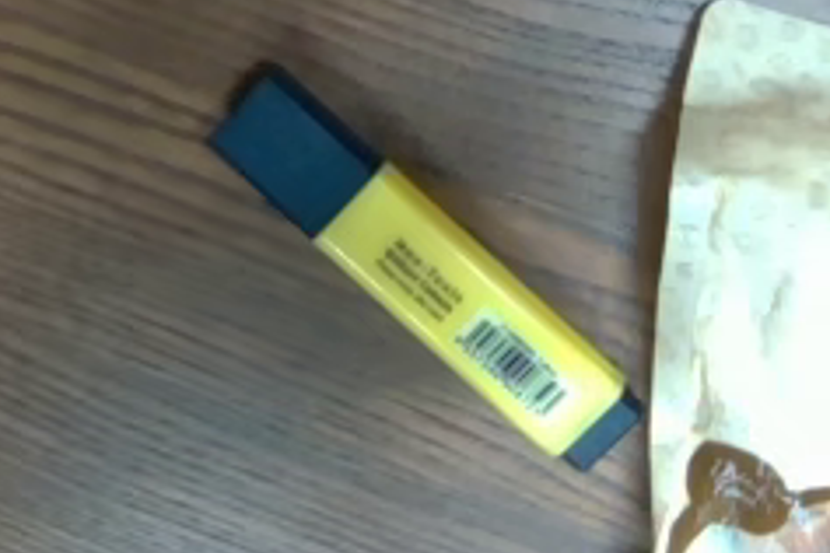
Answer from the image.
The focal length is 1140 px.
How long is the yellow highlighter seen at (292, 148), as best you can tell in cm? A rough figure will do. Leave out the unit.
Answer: 11
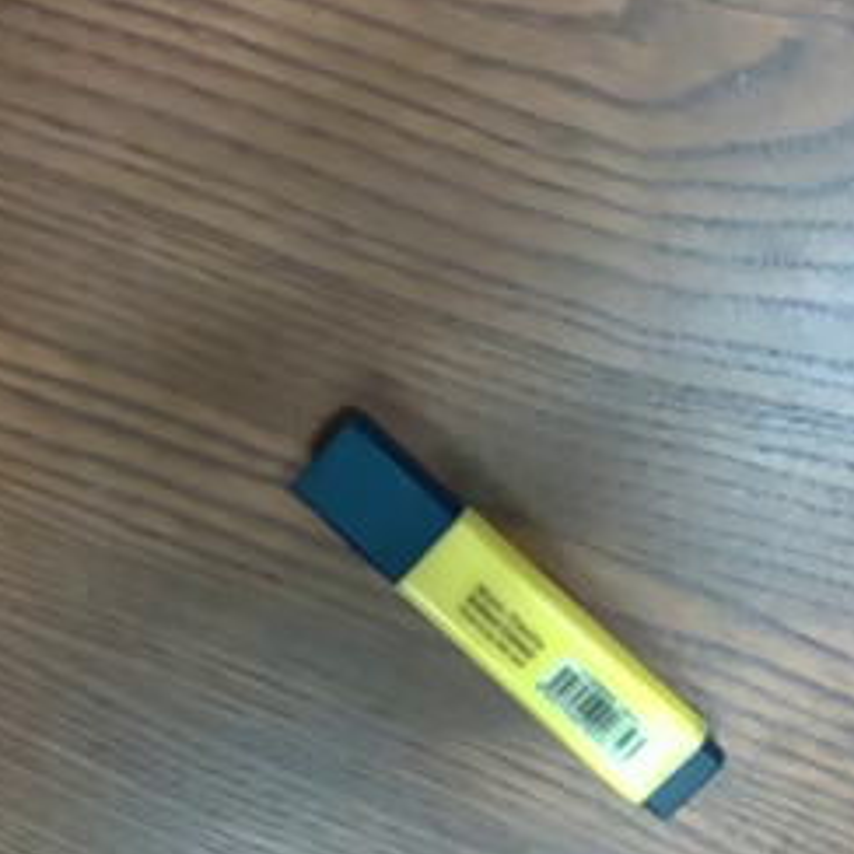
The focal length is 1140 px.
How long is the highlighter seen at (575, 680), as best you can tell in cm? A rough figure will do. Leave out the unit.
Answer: 11
